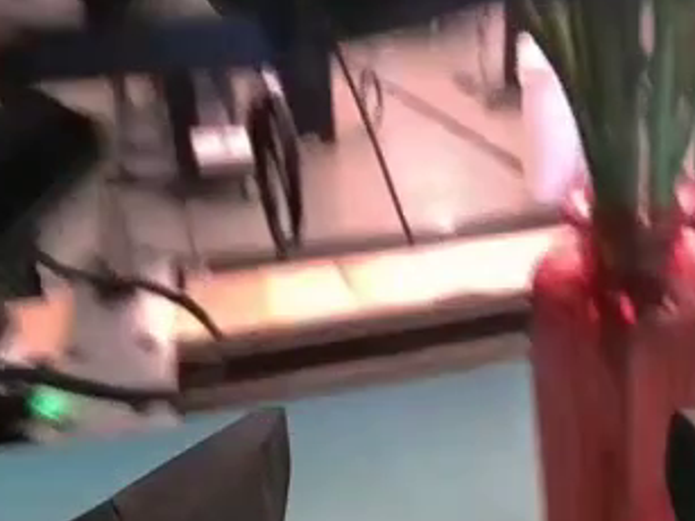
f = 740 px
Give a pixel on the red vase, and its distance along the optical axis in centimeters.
(635,451), 18.0 centimetres
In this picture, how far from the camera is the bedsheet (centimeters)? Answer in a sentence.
I'd need a view that shows the bedsheet, and this one doesn't.
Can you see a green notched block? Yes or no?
No.
